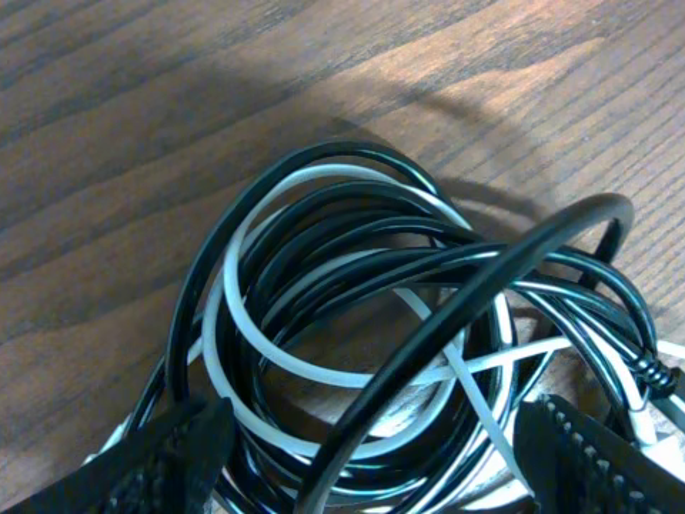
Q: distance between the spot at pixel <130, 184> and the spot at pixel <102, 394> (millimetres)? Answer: 52mm
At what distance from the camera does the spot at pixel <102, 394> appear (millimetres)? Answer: 118mm
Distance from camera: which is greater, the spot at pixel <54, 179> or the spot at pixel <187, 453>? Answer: the spot at pixel <54, 179>
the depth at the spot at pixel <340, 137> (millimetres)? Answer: 122mm
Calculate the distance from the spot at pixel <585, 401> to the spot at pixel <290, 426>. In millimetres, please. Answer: 84mm
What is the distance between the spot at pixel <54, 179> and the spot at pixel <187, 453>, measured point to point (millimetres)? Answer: 75mm
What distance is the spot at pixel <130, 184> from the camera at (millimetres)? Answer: 118mm
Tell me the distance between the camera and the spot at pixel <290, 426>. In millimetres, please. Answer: 121mm
